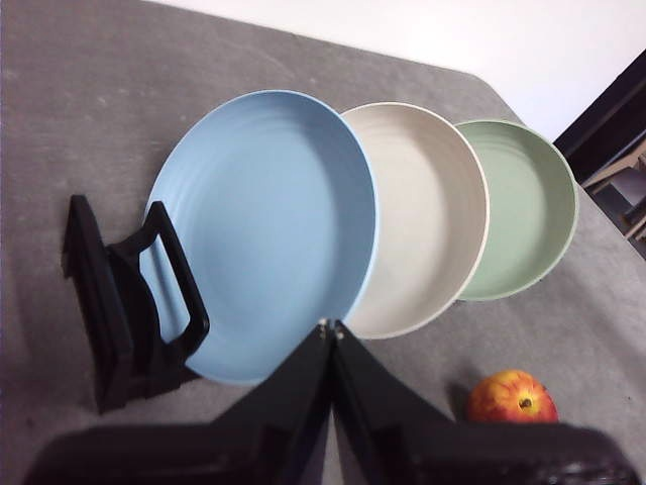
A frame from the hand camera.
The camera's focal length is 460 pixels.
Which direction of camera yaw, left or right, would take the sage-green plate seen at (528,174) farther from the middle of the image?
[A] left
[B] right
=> [A]
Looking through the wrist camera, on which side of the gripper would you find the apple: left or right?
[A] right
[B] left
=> [A]
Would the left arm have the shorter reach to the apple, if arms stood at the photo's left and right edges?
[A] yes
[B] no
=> [B]
